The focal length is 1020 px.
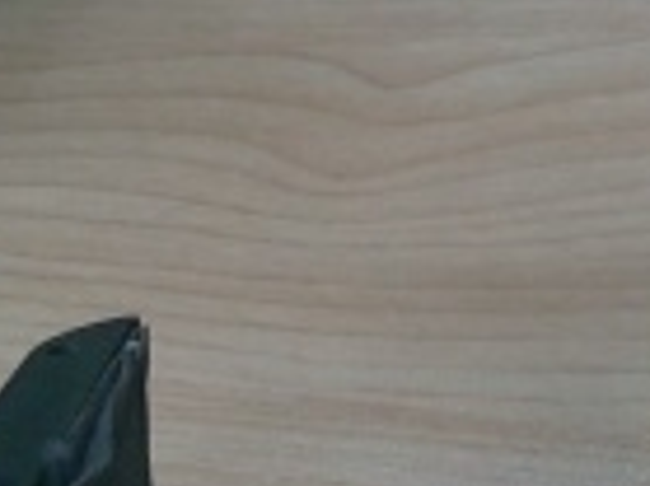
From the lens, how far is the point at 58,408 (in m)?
0.078

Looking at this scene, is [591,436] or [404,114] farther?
[404,114]

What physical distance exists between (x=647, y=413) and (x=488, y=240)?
43mm

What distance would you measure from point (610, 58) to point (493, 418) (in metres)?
0.081

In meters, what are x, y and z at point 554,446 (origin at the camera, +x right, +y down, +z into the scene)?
(0.033, 0.029, 0.143)

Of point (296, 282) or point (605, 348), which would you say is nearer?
point (605, 348)

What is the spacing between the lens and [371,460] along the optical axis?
15.0 cm

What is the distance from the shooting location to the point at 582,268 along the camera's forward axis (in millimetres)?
163

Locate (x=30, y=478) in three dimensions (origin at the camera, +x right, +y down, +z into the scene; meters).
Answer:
(-0.020, 0.016, 0.068)

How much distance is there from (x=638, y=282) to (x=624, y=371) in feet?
0.055

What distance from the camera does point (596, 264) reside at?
163 mm

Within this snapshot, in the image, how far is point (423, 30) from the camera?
0.216 m

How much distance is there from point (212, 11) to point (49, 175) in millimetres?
57

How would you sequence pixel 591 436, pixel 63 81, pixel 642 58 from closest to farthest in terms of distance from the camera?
1. pixel 591 436
2. pixel 642 58
3. pixel 63 81

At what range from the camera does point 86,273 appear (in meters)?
0.196

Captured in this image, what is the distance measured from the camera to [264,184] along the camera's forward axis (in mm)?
198

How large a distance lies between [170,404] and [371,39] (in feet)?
0.305

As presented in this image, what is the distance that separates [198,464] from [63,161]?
0.295ft

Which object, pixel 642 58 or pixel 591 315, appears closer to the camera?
pixel 591 315

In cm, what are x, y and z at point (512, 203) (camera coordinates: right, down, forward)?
(3.2, -0.7, 17.6)

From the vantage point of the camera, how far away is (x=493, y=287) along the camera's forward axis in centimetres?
16.5

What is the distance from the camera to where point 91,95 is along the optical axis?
235mm

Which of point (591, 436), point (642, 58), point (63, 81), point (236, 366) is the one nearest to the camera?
point (591, 436)
